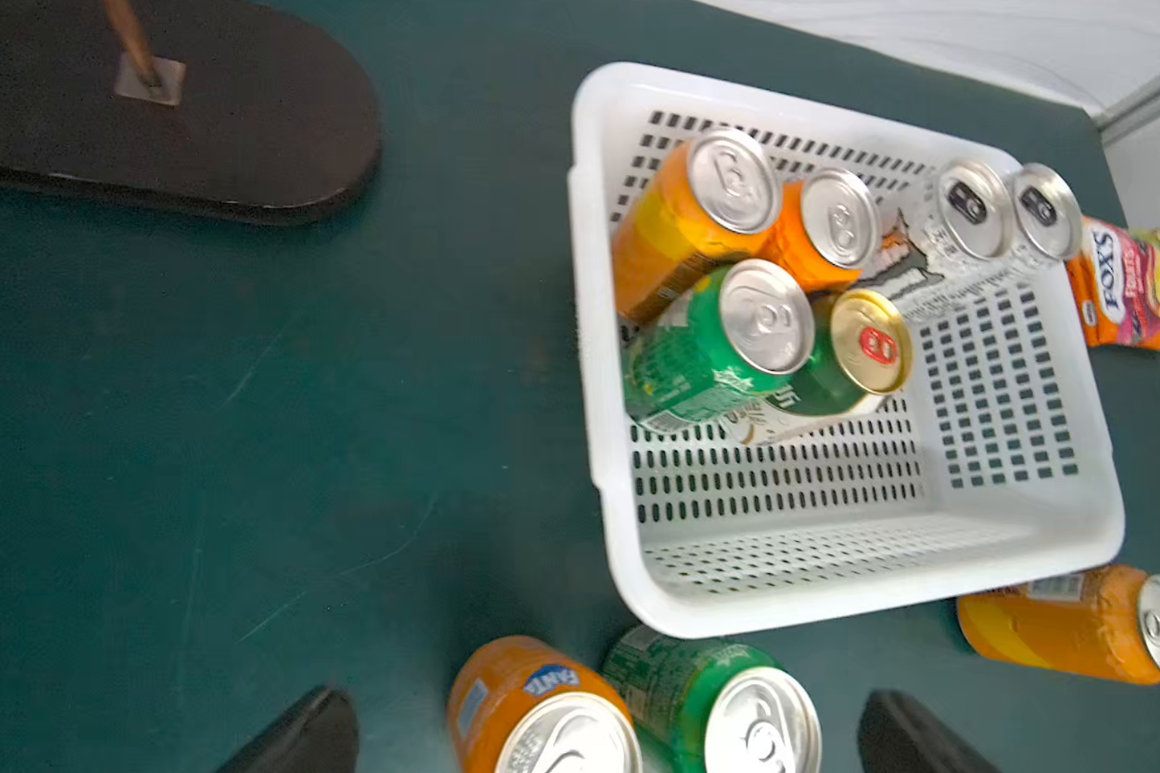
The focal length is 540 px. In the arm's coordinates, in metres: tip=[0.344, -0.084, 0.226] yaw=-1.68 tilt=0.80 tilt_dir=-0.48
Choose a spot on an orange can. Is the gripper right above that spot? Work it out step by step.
Orange can: pixel (539, 724)
Going straight down, the gripper lands at: (469, 624)
Gap right in the picture ≈ 0.012 m
Gap up in the picture ≈ -0.023 m
Picture right, in the arm's axes = (cos(yaw), sin(yaw)) = (cos(-1.68), sin(-1.68)) = (-0.109, -0.994)
Picture up, in the arm's axes = (-sin(yaw), cos(yaw)) = (0.994, -0.109)
Move = gap right × picture right + gap up × picture up = 0.012 × (-0.109, -0.994) + (-0.023) × (0.994, -0.109) = (-0.024, -0.009) m
Target = tip + move = (0.344, -0.084) + (-0.024, -0.009) = (0.320, -0.093) m
Distance to move = √((-0.024)² + (-0.009)²) = 0.026 m
Lined up (within 0.02 m)? 0.026 ≥ 0.02, so no
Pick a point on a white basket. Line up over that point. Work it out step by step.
White basket: pixel (946, 497)
Going straight down, the gripper lands at: (469, 624)
Gap right in the picture ≈ 0.348 m
Gap up in the picture ≈ 0.075 m
Picture right, in the arm's axes = (cos(yaw), sin(yaw)) = (cos(-1.68), sin(-1.68)) = (-0.109, -0.994)
Picture up, in the arm's axes = (-sin(yaw), cos(yaw)) = (0.994, -0.109)
Move = gap right × picture right + gap up × picture up = 0.348 × (-0.109, -0.994) + 0.075 × (0.994, -0.109) = (0.037, -0.354) m
Target = tip + move = (0.344, -0.084) + (0.037, -0.354) = (0.381, -0.438) m
Distance to move = √(0.037² + (-0.354)²) = 0.356 m
Lined up already (within 0.02 m)? 0.356 ≥ 0.02, so no
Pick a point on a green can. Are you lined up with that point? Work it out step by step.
Green can: pixel (722, 710)
Going straight down, the gripper lands at: (469, 624)
Gap right in the picture ≈ 0.086 m
Gap up in the picture ≈ -0.026 m
Picture right, in the arm's axes = (cos(yaw), sin(yaw)) = (cos(-1.68), sin(-1.68)) = (-0.109, -0.994)
Picture up, in the arm's axes = (-sin(yaw), cos(yaw)) = (0.994, -0.109)
Move = gap right × picture right + gap up × picture up = 0.086 × (-0.109, -0.994) + (-0.026) × (0.994, -0.109) = (-0.035, -0.083) m
Target = tip + move = (0.344, -0.084) + (-0.035, -0.083) = (0.309, -0.167) m
Distance to move = √((-0.035)² + (-0.083)²) = 0.090 m
Lined up (within 0.02 m)? 0.090 ≥ 0.02, so no
